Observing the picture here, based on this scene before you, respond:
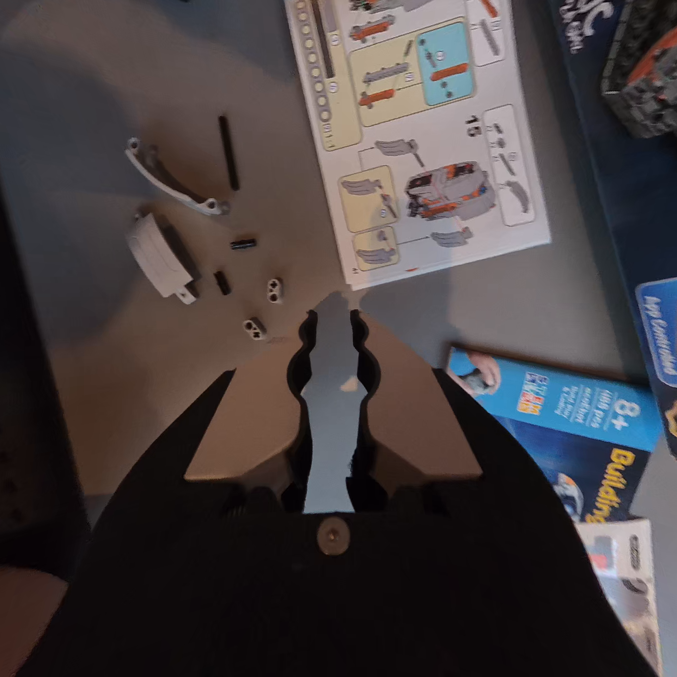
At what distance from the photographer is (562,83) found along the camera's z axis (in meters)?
0.167

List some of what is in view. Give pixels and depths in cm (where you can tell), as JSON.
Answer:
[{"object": "black axle", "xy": [229, 153], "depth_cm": 18.7}, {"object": "curved strip", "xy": [172, 179]}]

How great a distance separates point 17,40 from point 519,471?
384mm

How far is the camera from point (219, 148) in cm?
19.1

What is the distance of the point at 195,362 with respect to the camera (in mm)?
202

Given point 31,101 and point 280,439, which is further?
point 31,101

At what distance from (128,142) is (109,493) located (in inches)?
9.72

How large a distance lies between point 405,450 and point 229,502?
4.1 cm

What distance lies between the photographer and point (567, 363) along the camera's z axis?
0.577ft

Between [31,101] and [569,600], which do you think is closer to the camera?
[569,600]

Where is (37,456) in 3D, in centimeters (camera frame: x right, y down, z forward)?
(-21.2, 8.3, 19.9)

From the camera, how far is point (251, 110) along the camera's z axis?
18.7 cm

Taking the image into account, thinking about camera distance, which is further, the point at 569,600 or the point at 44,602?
the point at 44,602

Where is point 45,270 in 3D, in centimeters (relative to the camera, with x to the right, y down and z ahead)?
(-21.6, -5.0, 20.9)

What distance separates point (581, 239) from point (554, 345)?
0.065 meters

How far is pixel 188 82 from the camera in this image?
19.0 cm

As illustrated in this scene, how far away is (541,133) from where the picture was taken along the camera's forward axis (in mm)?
170

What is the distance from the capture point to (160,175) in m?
0.196
